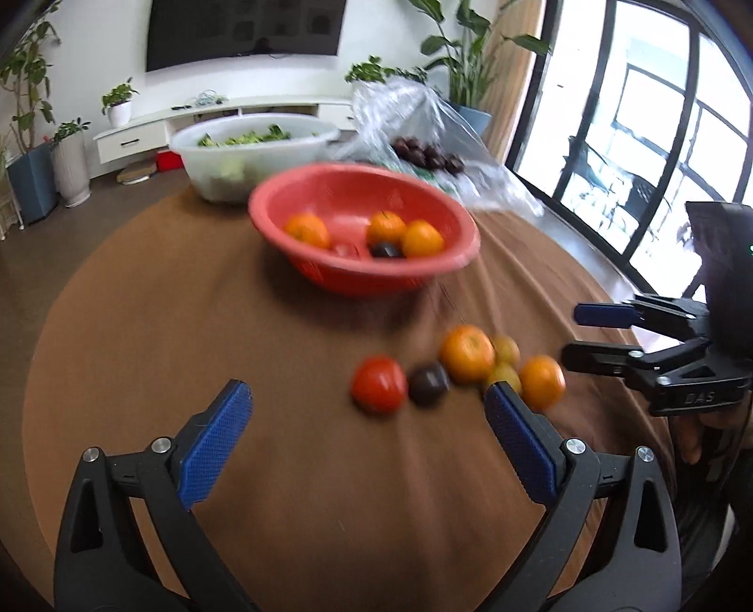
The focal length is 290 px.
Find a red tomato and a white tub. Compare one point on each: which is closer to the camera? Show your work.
Red tomato: pixel (380, 383), depth ~ 15.8 cm
White tub: pixel (223, 173), depth ~ 27.5 cm
Depths: 15.8 < 27.5
Closer to the camera: red tomato
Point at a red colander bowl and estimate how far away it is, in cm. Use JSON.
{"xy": [343, 194], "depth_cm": 31.4}
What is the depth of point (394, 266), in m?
0.179
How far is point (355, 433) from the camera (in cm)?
15.8
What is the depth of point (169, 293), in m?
0.207
